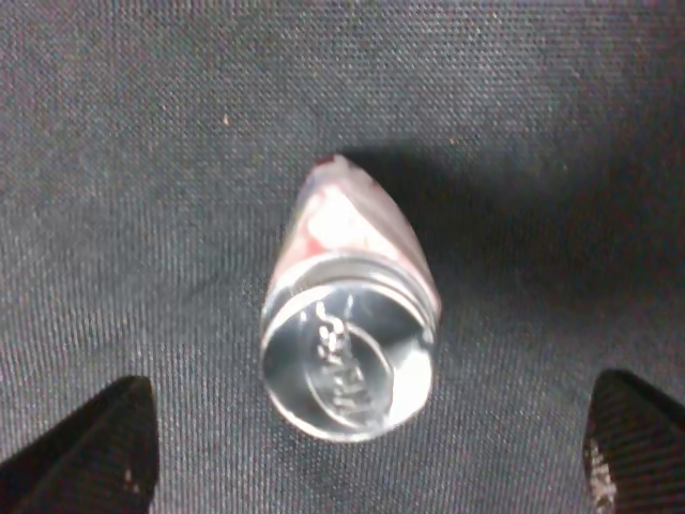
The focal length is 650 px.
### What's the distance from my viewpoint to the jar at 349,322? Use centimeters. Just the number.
11.4

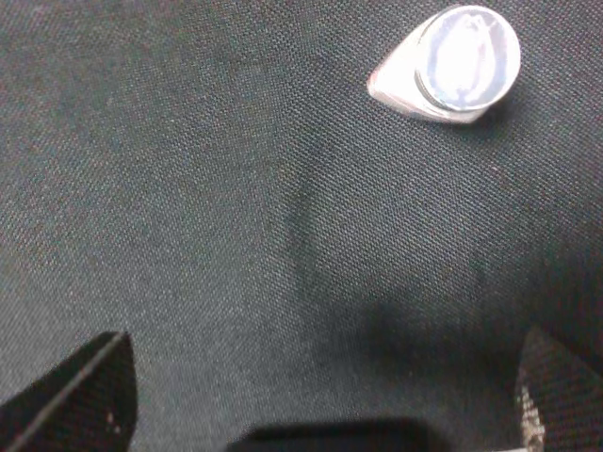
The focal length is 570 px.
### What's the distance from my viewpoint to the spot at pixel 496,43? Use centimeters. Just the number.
17.4

